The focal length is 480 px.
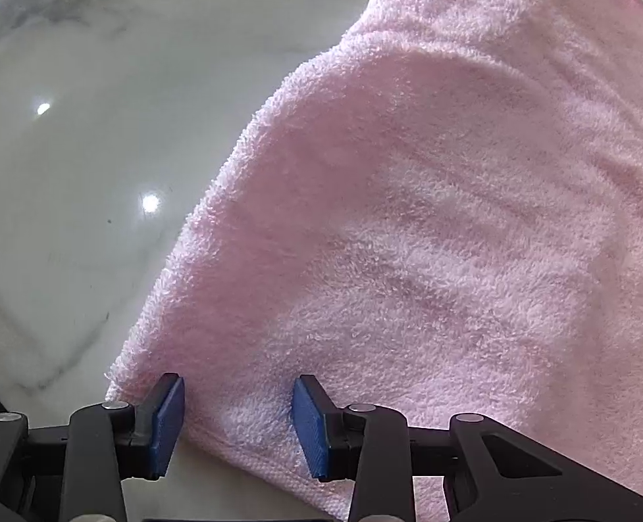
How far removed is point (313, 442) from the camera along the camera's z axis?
9.4 cm

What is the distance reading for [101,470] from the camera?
2.44 inches

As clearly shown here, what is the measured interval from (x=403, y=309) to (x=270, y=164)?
0.054 metres

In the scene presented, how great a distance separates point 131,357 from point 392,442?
7.3 cm

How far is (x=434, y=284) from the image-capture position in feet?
0.443

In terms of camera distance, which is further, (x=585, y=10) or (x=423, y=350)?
(x=585, y=10)

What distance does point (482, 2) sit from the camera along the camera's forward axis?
15.9 centimetres

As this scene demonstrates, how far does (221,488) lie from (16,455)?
0.235ft

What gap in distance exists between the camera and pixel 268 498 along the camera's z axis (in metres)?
0.122

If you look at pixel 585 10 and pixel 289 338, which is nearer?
pixel 289 338

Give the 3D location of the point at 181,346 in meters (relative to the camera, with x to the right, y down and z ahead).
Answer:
(-0.036, 0.023, 0.121)

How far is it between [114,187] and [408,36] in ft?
0.372

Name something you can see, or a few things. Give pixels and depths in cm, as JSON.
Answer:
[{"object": "pink towel", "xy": [471, 219], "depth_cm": 14.2}, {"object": "marble counter", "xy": [109, 55], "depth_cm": 16.9}]

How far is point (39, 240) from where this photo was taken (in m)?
0.147

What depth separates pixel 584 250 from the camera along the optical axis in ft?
0.473

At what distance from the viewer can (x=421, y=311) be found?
0.134 m

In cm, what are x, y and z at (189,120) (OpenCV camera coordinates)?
(-4.7, -5.1, 16.4)

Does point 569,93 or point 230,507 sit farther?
point 569,93
